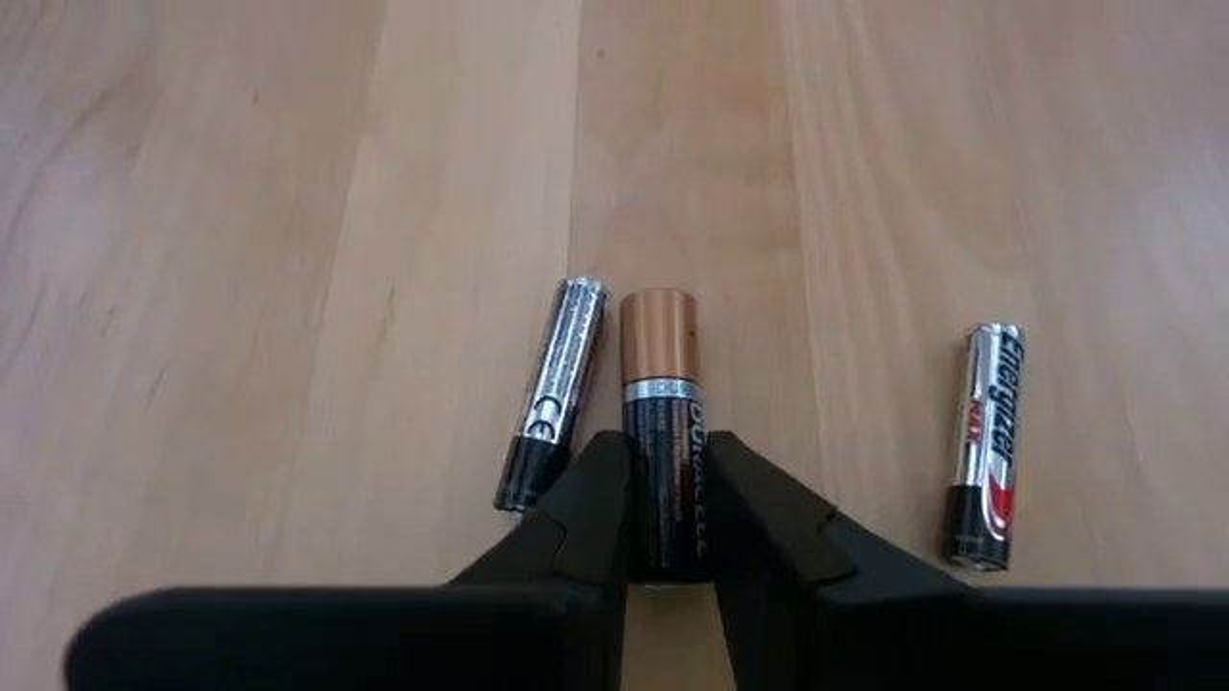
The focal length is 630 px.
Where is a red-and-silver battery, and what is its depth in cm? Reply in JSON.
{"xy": [986, 446], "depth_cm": 9.7}
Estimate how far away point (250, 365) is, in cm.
10.6
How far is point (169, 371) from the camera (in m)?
0.105
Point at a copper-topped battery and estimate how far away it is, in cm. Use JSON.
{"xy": [661, 415], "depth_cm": 9.6}
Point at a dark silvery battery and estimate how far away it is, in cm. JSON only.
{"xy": [552, 390], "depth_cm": 9.8}
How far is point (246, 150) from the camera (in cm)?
11.9
